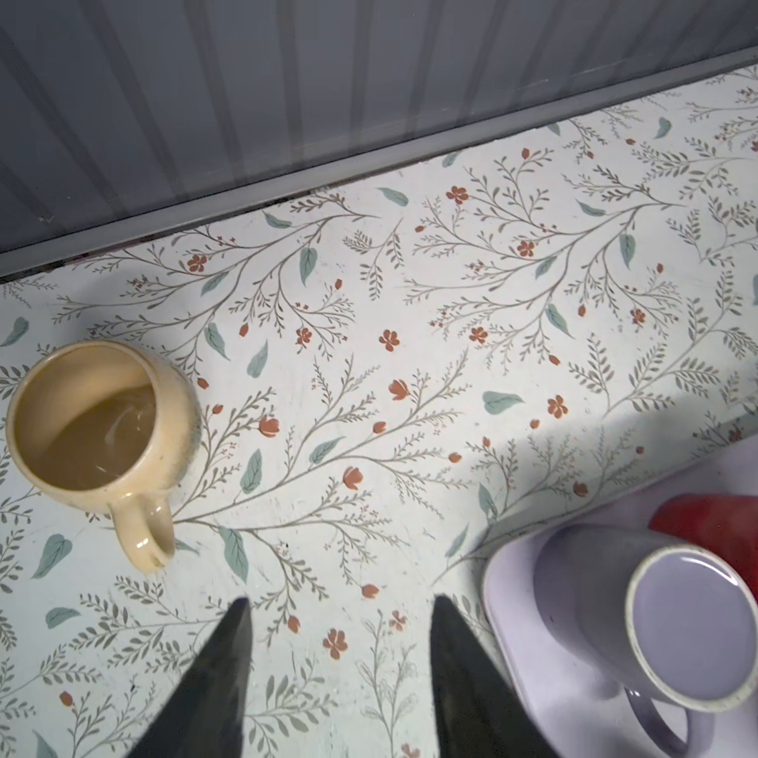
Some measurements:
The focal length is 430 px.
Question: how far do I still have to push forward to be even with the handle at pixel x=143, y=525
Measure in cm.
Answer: ~12.0 cm

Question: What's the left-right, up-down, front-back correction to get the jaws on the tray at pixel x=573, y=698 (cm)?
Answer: right 15.8 cm, down 21.9 cm, forward 10.1 cm

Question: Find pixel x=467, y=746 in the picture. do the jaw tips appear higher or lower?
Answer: higher

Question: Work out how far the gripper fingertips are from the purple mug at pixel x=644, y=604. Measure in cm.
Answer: ~21.2 cm

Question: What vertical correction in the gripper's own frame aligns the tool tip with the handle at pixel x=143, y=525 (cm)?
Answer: down 8.9 cm

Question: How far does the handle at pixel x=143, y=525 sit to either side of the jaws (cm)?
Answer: left 10.9 cm

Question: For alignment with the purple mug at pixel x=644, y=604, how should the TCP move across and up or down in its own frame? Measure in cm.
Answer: right 16.0 cm, down 10.9 cm

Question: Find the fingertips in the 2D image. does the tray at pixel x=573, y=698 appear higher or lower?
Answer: lower

